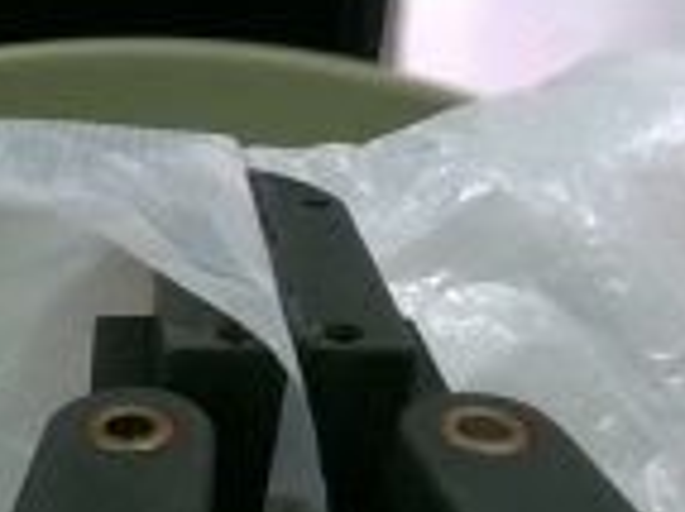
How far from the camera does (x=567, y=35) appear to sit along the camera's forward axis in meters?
1.88

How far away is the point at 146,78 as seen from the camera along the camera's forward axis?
11.37 inches

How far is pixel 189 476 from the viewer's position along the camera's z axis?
0.07 meters

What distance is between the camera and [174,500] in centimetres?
6.4

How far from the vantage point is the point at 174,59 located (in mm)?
289

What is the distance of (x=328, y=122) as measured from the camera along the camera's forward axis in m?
0.29

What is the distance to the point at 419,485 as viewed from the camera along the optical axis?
0.07m
